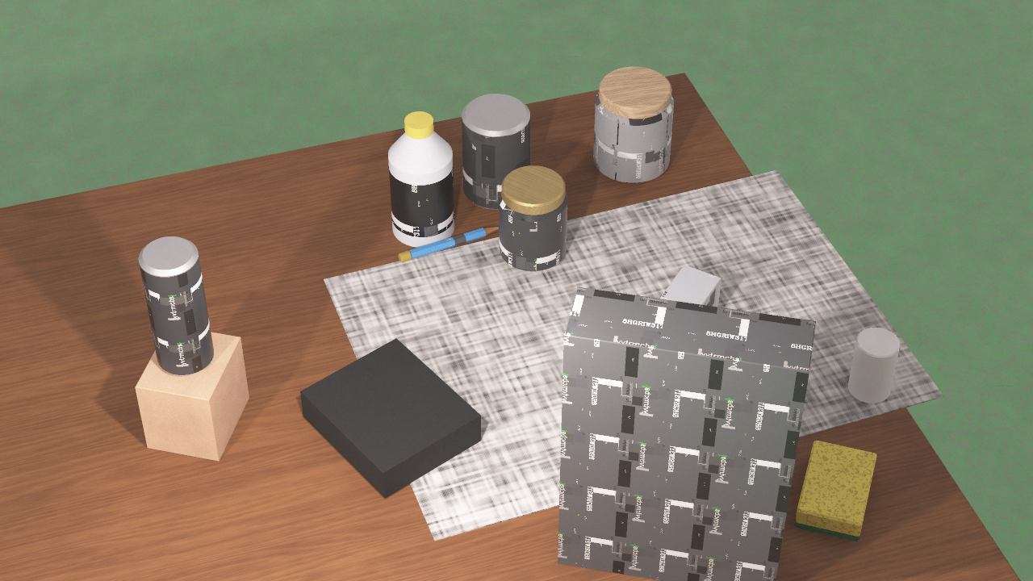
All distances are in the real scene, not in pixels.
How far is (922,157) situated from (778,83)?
33.8 cm

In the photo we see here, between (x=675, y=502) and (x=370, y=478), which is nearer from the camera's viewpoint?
(x=675, y=502)

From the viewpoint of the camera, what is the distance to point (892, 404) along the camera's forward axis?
5.857ft

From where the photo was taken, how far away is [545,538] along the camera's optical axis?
1.66 meters

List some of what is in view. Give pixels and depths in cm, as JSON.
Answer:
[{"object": "pencil", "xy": [445, 244], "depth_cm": 194.4}, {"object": "bottle", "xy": [421, 183], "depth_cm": 189.4}]

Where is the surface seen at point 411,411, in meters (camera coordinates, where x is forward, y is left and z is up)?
(1.726, 0.099, -0.115)

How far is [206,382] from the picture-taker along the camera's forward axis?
168.9cm

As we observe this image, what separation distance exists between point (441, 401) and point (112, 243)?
1.492 ft

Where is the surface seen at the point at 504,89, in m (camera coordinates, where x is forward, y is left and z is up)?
(3.569, 0.023, 0.394)

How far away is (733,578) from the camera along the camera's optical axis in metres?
1.60

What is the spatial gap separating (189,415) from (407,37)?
2102 mm

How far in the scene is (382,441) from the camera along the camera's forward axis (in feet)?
5.57

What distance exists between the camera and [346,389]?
1747 millimetres

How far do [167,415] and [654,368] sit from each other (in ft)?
1.67

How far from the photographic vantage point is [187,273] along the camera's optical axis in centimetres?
161.2

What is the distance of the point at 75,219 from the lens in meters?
1.99

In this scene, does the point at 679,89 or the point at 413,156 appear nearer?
the point at 413,156
